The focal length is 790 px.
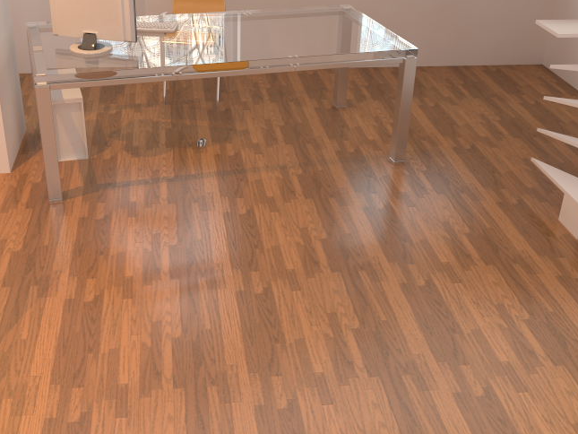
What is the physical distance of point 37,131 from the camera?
17.7 ft

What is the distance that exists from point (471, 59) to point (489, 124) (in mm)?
1382

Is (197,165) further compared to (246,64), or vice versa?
(197,165)

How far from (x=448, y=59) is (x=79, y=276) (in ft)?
14.0

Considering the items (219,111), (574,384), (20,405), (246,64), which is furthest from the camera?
(219,111)

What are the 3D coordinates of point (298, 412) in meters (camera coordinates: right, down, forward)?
(0.04, 0.76, 3.07)

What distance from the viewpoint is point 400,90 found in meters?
4.94

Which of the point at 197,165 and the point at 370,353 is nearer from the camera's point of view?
the point at 370,353

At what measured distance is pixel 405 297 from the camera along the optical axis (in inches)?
150

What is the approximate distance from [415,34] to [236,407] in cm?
455

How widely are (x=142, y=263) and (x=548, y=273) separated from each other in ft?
6.70

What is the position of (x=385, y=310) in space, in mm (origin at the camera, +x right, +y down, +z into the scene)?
(447, 434, 3696)

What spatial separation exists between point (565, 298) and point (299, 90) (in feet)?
10.1

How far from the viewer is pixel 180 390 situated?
3150 mm

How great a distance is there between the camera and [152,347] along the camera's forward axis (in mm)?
3384

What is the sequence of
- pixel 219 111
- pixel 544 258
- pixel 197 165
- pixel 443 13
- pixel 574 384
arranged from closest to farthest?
pixel 574 384 < pixel 544 258 < pixel 197 165 < pixel 219 111 < pixel 443 13

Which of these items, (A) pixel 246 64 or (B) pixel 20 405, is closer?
(B) pixel 20 405

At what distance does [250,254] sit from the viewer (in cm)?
409

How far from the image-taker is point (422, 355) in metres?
3.41

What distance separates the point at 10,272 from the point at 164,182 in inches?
47.9

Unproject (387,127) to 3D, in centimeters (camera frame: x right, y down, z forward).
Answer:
(70, -63, 568)

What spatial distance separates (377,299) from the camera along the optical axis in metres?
3.77

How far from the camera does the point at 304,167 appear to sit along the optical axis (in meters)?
5.05
